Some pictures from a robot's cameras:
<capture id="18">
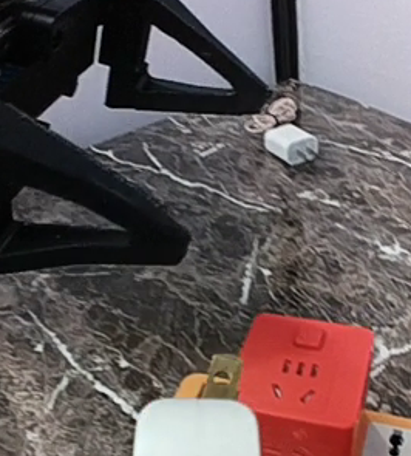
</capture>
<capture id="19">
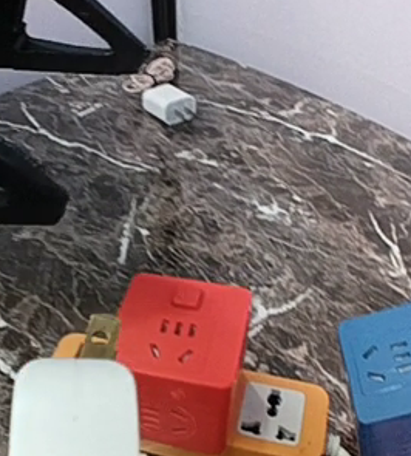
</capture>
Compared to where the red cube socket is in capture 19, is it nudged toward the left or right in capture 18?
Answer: Right.
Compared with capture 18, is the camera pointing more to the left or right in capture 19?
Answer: Right.
